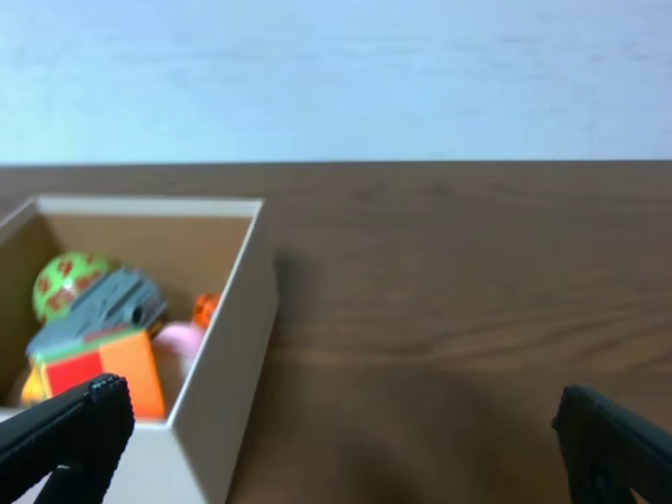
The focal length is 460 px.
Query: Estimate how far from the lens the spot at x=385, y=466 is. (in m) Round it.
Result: About 0.28 m.
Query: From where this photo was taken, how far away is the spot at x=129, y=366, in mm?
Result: About 235 mm.
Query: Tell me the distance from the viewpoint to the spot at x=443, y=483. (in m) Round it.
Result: About 0.27 m.
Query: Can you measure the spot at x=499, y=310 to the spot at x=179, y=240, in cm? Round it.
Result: About 27 cm.
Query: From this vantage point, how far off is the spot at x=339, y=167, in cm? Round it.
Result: About 60 cm.
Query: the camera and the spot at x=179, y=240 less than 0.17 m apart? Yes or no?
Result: No.
